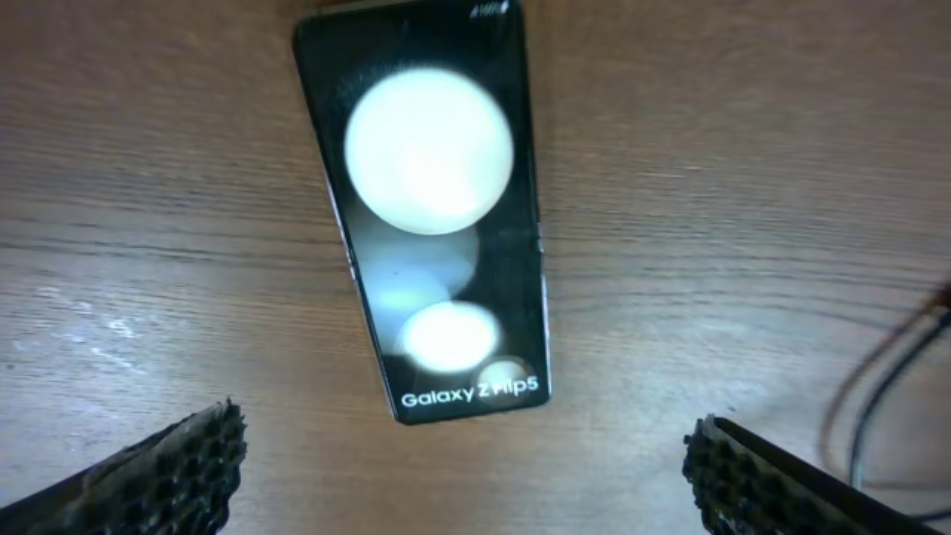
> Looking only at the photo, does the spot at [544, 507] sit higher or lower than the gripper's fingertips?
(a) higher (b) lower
(b) lower
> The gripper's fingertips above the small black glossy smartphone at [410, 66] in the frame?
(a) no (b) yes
(a) no
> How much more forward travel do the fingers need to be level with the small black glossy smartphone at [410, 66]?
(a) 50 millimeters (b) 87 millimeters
(b) 87 millimeters
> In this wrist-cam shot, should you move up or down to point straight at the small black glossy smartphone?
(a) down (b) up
(b) up
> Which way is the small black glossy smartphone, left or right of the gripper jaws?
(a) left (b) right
(a) left
